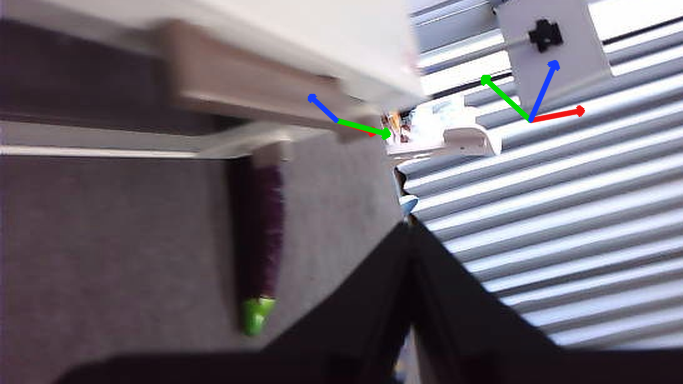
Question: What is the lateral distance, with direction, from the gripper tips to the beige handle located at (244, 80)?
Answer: Just about 2.5 inches to the left.

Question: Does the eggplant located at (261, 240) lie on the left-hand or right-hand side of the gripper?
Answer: Left, judging by the image.

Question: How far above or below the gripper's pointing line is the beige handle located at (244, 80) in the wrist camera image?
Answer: Shift 0.5 inches up to line up.

